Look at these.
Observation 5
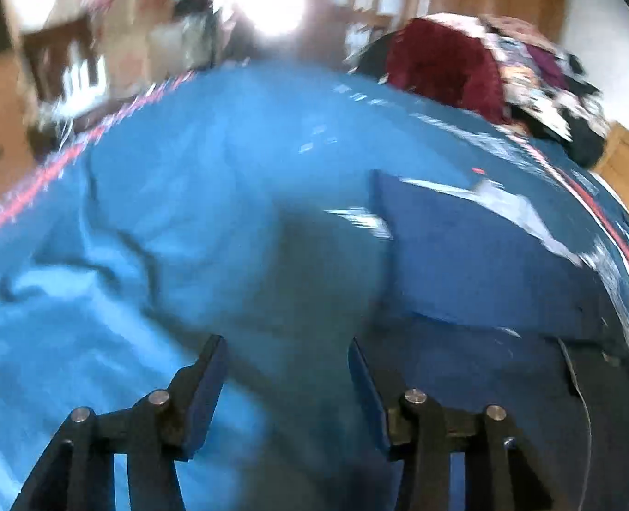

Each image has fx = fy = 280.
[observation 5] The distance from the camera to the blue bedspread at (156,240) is 21 centimetres.
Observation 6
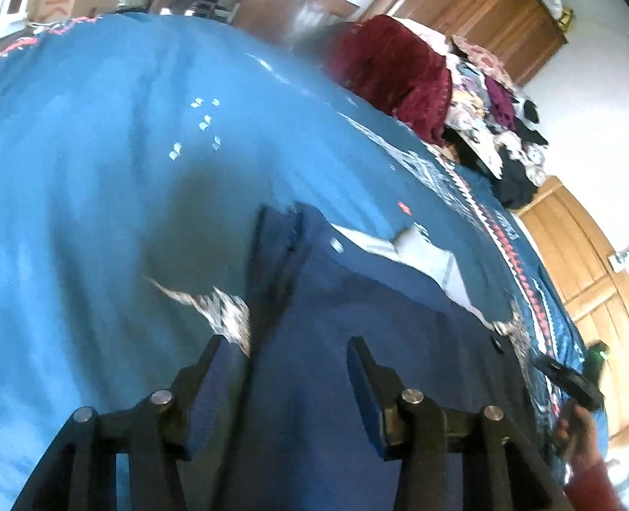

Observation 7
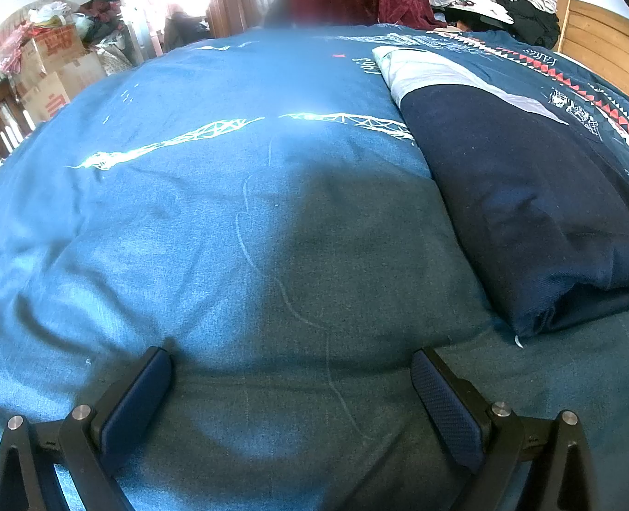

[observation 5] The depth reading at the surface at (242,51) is 175 centimetres.
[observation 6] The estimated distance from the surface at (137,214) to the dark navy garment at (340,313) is 16 centimetres.
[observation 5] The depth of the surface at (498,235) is 31 centimetres.
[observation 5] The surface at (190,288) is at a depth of 19 centimetres.
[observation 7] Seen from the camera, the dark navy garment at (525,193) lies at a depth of 11 centimetres.
